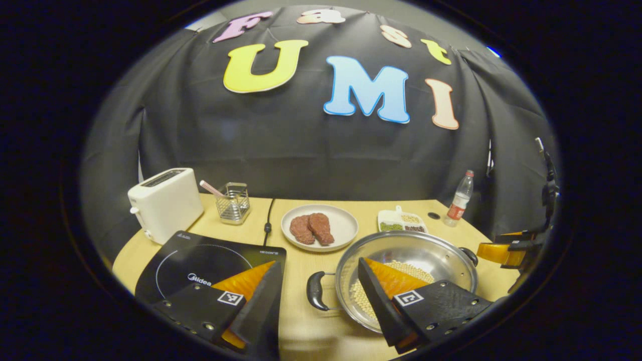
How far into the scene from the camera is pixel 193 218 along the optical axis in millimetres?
382

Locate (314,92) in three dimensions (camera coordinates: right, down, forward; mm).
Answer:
(-24, -393, 514)

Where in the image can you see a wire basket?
[232, 202]

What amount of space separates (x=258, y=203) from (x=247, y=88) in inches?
20.47

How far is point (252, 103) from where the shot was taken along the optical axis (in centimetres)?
50.2

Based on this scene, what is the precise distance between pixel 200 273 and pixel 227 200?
0.952ft

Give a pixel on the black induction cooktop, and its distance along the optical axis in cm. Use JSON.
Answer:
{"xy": [200, 260], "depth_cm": 20.2}

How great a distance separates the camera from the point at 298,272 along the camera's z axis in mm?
286

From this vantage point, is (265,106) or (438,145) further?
(438,145)

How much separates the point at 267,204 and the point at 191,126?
526 mm

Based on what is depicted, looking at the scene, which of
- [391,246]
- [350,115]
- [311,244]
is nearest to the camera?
[391,246]

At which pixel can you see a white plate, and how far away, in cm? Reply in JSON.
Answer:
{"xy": [343, 225], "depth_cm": 45.1}

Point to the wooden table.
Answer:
(296, 331)

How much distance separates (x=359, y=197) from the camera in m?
0.671

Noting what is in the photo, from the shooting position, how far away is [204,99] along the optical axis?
451 mm

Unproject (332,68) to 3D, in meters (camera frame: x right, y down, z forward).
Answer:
(0.047, -0.523, 0.479)

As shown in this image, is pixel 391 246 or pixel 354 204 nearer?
pixel 391 246

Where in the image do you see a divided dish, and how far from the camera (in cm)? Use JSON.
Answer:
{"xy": [401, 220], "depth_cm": 45.6}

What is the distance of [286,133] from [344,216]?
394 mm

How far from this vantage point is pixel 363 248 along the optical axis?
0.940ft

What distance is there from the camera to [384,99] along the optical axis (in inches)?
21.01

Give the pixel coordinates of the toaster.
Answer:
(165,202)

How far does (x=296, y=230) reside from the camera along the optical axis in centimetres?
41.1
